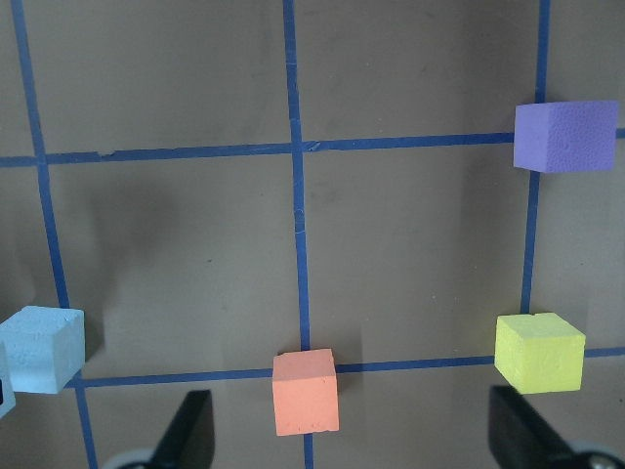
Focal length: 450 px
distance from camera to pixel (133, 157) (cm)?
43.2 cm
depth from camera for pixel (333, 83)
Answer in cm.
42.4 cm
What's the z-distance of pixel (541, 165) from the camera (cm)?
39.2 cm
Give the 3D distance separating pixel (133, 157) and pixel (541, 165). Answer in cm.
37.3 cm
